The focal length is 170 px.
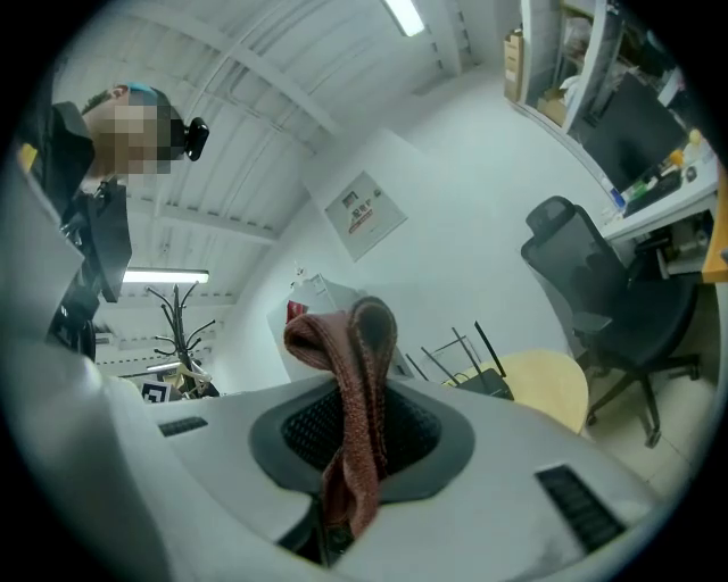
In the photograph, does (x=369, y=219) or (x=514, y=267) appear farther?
(x=369, y=219)

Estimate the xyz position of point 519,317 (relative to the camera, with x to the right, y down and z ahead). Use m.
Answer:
(0.816, 0.165, 0.719)

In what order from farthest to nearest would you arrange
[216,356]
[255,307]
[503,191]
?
[216,356], [255,307], [503,191]

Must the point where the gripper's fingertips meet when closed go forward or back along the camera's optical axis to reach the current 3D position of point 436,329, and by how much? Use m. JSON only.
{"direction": "forward", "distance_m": 0.832}

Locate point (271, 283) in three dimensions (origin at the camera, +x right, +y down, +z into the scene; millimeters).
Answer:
(-1258, -41, 2118)

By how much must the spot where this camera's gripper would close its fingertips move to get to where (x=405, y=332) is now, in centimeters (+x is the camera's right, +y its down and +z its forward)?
(25.6, 23.3, 92.3)

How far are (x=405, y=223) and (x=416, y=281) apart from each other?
37.8 cm

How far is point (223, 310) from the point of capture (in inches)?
111.58

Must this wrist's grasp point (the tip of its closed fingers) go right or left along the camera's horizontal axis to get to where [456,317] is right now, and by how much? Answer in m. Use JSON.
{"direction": "right", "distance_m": 0.519}

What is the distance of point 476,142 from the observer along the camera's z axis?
940 mm

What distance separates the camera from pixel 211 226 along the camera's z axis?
1.384 meters

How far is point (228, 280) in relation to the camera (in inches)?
92.52

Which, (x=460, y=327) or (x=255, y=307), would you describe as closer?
(x=460, y=327)

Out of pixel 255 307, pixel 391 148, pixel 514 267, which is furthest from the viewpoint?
pixel 255 307

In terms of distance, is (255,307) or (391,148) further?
(255,307)

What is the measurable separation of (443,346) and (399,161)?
126.5cm

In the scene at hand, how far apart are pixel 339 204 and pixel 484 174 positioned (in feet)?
3.638

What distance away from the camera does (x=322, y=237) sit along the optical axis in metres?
1.663

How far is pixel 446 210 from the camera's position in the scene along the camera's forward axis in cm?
91.6

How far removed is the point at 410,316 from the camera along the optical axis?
1019 millimetres

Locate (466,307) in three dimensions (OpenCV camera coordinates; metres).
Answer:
(0.560, 0.115, 0.860)

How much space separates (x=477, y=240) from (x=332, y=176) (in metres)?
1.266

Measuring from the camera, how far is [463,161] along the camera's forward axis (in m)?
0.993

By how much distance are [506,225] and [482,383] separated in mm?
834

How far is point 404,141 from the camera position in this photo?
1.032 m

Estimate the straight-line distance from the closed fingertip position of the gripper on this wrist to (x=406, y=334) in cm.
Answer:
98.7

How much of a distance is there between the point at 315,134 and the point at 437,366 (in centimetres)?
223.6
